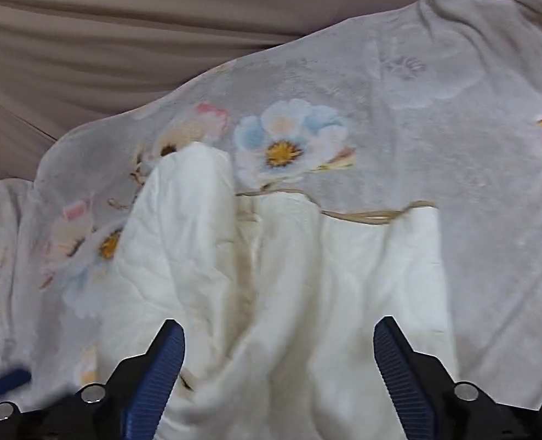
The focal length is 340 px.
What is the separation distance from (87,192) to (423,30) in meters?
0.716

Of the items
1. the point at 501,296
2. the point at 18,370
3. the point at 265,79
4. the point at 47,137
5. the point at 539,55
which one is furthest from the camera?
the point at 47,137

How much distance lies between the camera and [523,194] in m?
0.292

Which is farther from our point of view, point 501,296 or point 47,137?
point 47,137

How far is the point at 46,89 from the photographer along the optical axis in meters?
0.614

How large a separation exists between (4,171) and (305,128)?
89.2 centimetres

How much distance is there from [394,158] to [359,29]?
0.307 m

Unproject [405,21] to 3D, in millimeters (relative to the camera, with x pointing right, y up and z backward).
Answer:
(236, 359, -498)

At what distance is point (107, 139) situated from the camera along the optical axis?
2.278ft

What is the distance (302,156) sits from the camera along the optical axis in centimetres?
46.2

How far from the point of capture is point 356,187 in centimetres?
39.3

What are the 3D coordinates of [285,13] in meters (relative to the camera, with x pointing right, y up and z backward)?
(0.025, 0.393, -0.561)

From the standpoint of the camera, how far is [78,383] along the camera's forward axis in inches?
14.94

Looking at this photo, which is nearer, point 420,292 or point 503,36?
point 420,292

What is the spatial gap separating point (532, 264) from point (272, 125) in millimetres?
399

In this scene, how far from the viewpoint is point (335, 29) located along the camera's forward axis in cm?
55.9

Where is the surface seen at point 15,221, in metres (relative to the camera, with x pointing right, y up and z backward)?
(-0.691, 0.007, -0.728)

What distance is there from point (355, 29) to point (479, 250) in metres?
0.455

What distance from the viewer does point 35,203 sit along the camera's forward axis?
713mm

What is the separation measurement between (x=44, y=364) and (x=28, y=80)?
598mm

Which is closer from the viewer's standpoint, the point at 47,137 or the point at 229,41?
the point at 229,41

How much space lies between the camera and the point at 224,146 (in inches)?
20.78

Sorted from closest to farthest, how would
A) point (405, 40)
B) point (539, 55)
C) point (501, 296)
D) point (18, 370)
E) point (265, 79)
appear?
1. point (18, 370)
2. point (501, 296)
3. point (539, 55)
4. point (405, 40)
5. point (265, 79)
